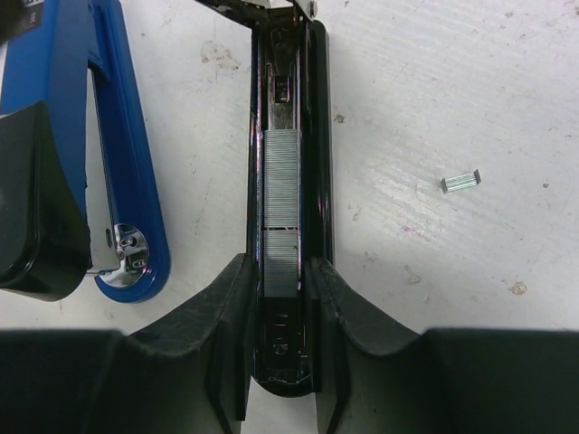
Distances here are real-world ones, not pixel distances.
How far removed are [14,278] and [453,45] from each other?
0.176 meters

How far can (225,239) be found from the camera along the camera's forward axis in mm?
173

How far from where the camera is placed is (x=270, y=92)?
0.144m

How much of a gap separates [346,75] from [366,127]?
2.5cm

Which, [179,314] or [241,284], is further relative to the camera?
[241,284]

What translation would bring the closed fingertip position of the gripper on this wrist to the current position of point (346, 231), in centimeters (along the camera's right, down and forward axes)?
(2.6, -1.2, 1.0)

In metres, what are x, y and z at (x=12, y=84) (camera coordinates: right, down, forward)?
(-0.104, -0.050, 0.146)

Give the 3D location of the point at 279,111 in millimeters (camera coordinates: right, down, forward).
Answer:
(-4, -39, 144)

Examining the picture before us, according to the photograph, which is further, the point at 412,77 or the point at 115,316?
the point at 115,316

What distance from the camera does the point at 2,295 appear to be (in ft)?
0.658

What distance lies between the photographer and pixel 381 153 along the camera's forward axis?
15.9cm

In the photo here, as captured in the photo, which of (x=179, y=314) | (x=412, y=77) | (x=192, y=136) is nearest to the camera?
(x=179, y=314)

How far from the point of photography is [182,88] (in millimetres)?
186

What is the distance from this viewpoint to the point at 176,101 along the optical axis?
18.6cm

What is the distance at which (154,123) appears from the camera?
0.188 meters

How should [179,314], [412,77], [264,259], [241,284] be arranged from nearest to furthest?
[179,314], [241,284], [264,259], [412,77]

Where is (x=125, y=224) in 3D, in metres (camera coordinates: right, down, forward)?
(-0.074, 0.003, 0.176)

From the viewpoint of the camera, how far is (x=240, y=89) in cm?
17.8

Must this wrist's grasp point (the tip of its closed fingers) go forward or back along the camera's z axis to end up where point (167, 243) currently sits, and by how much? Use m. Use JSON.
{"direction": "forward", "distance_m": 0.030}

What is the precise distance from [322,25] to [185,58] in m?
0.070

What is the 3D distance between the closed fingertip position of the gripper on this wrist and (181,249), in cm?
5.4

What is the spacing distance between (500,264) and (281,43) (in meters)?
0.114

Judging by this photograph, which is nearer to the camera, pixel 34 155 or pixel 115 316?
pixel 34 155

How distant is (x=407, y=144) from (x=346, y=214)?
37 millimetres

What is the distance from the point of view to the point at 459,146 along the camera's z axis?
0.152 m

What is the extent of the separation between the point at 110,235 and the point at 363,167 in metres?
0.108

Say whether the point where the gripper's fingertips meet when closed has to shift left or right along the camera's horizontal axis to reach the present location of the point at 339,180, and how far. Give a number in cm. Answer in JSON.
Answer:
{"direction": "right", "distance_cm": 2.4}
